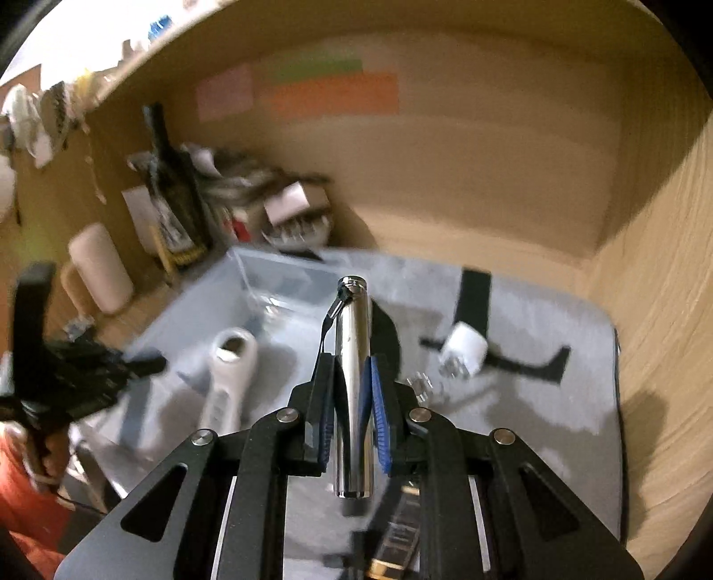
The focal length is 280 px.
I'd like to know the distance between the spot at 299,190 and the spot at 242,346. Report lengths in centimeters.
About 22.9 cm
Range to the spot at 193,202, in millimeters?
About 326 mm
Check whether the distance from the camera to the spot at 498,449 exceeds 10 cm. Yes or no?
No
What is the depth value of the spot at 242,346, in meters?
About 0.237 m
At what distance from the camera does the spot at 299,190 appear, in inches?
About 14.1 in
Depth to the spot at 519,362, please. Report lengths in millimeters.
About 237 mm
